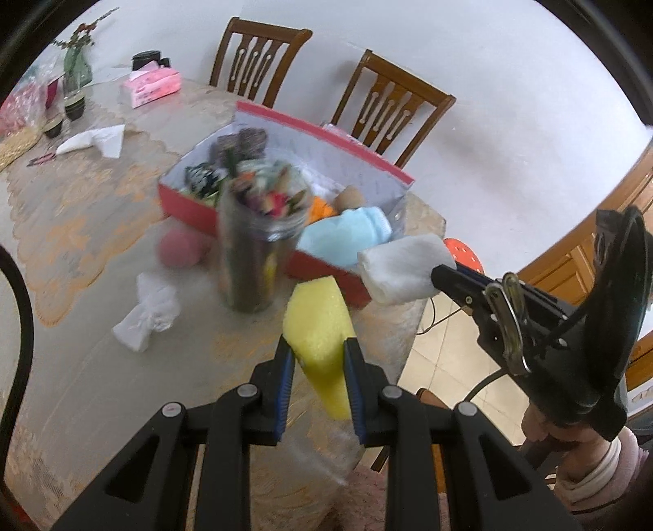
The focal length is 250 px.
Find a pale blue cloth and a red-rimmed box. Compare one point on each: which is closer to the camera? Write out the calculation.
Pale blue cloth: at (334, 240), depth ≈ 26.8 cm
Red-rimmed box: at (316, 150), depth ≈ 31.3 cm
Comparison: 26.8 < 31.3
Answer: pale blue cloth
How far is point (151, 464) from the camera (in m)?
0.046
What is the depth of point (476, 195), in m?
0.955
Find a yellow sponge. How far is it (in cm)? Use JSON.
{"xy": [316, 321], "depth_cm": 11.6}
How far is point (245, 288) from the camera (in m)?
0.196
